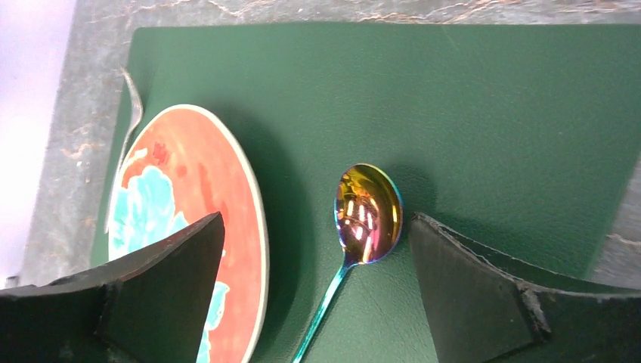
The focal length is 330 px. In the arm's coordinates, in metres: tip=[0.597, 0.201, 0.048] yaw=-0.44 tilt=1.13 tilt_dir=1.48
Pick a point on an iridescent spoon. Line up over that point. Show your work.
Iridescent spoon: at (368, 203)
Spot straight below the gripper: (353, 220)
Offset right in the image ≈ 0.023 m
Offset up in the image ≈ 0.007 m
Image right, in the arm's axes = (cos(yaw), sin(yaw)) = (cos(-0.44), sin(-0.44)) = (0.905, -0.426)
Image up, in the arm's axes = (-sin(yaw), cos(yaw)) = (0.426, 0.905)
Move = offset right × image right + offset up × image up = 0.023 × (0.905, -0.426) + 0.007 × (0.426, 0.905) = (0.024, -0.003) m
New position = tip + move = (0.597, 0.201) + (0.024, -0.003) = (0.621, 0.198) m
Distance to move = √(0.024² + (-0.003)²) = 0.024 m
Lined up before the move (within 0.02 m)? 0.024 ≥ 0.02, so no
